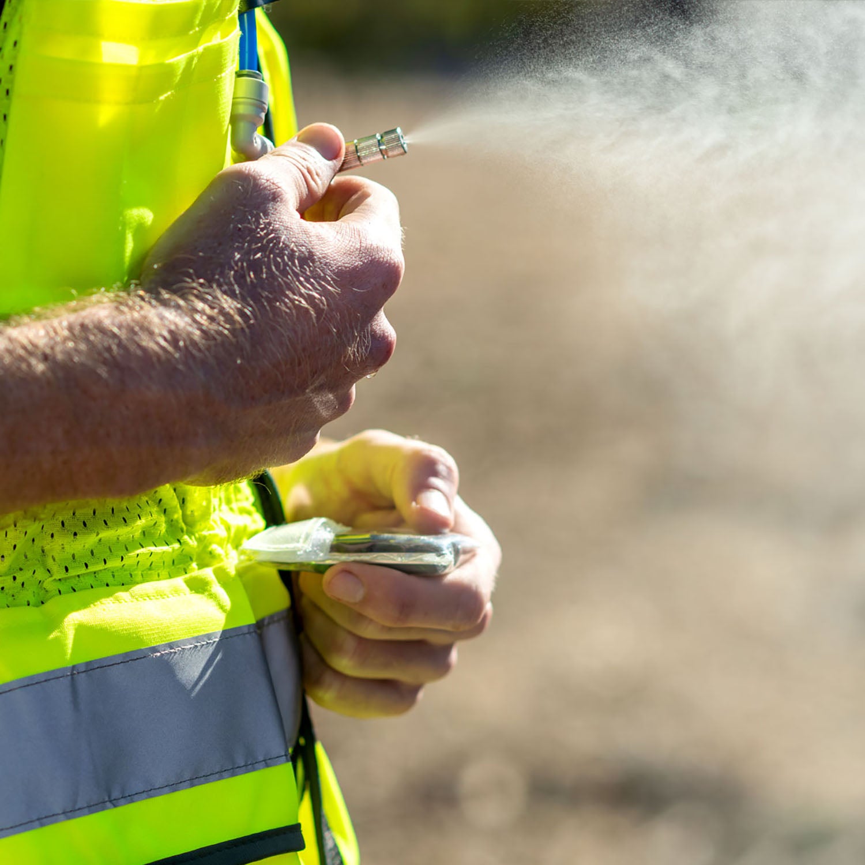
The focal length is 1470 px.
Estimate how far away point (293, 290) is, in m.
0.467
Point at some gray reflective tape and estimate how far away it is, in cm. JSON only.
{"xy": [285, 673], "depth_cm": 54.3}
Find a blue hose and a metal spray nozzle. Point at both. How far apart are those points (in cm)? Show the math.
Blue hose: at (249, 41), depth ≈ 50.8 cm
Metal spray nozzle: at (373, 149), depth ≈ 52.9 cm
Offset across the image ≈ 5.4 cm
Depth offset = 52.9 − 50.8 = 2.1 cm
Straight-line distance = √(offset across the image² + depth offset²) = √(5.4² + 2.1²) = 5.8 cm
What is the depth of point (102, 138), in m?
0.448
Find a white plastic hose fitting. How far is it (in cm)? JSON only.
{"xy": [249, 115], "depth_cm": 49.4}
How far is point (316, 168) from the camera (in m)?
0.502
